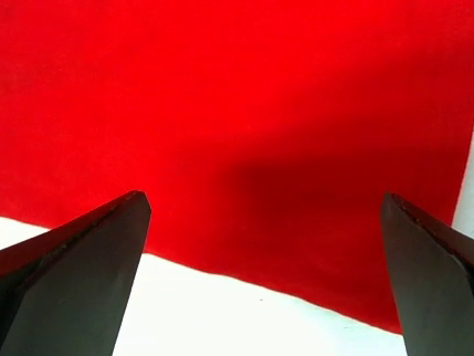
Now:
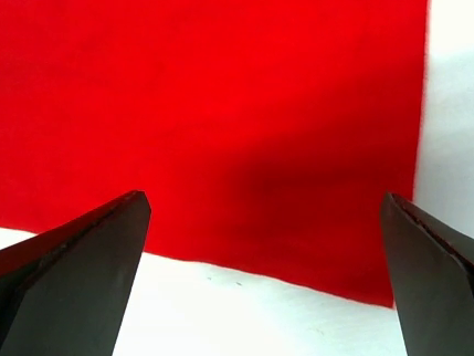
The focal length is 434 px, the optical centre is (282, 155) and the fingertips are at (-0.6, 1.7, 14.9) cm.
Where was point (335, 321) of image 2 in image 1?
[351, 343]
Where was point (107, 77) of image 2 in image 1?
[137, 77]
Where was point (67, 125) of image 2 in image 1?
[91, 123]
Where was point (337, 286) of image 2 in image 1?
[354, 307]
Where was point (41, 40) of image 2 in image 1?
[76, 36]
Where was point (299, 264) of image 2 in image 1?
[312, 280]
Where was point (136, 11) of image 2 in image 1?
[174, 12]
